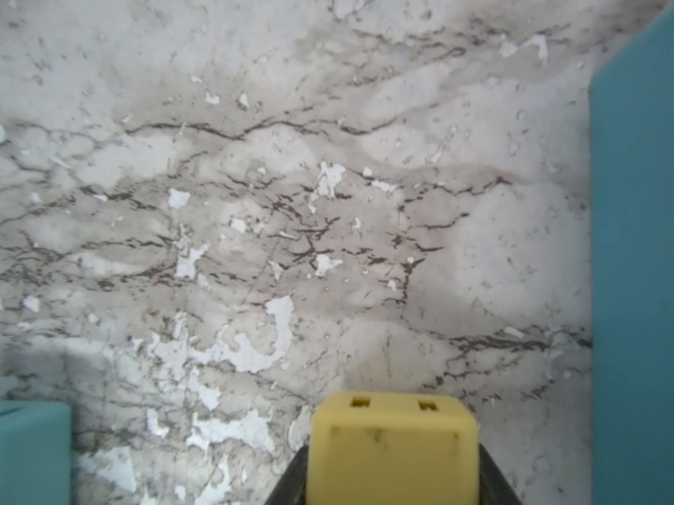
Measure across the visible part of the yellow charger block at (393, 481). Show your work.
True size ≈ 3.9 cm
Edge pixels: (306, 481), (478, 481)
Size in pixels = 478 − 306 = 172 px
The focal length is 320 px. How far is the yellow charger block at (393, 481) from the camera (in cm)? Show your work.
Depth = focal length × true size ÷ size in pixels = 320 × 3.9 ÷ 172 = 7.3 cm
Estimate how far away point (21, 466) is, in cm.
8.2
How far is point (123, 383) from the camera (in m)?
0.101
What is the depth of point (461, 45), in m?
0.104
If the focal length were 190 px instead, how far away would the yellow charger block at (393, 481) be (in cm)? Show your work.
Depth = focal length × true size ÷ size in pixels = 190 × 3.9 ÷ 172 = 4.3 cm
